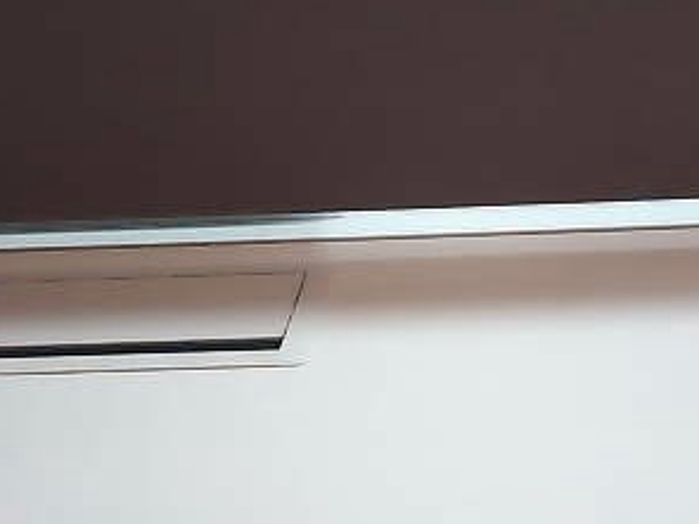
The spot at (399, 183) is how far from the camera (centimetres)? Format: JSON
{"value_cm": 62.7}
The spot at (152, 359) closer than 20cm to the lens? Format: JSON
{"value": false}
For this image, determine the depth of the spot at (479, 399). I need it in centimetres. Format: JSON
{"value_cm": 47.4}
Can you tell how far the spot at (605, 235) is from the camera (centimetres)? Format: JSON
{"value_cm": 63.5}
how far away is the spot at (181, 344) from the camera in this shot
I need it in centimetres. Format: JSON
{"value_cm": 54.5}
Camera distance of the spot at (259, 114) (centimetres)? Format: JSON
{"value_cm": 61.6}
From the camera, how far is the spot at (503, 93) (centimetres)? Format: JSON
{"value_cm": 59.3}
